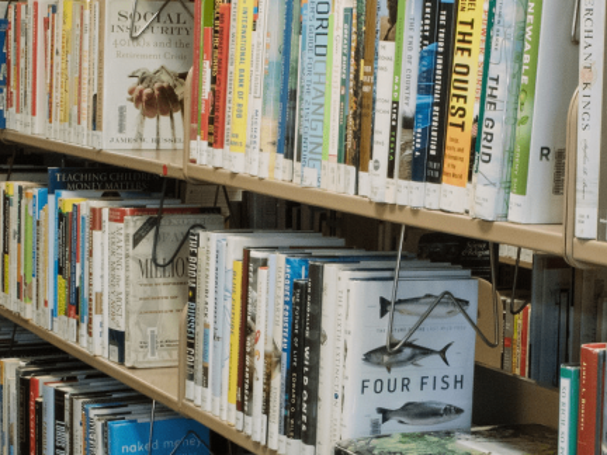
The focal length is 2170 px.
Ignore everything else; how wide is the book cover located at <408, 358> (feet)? roughly 0.5 feet
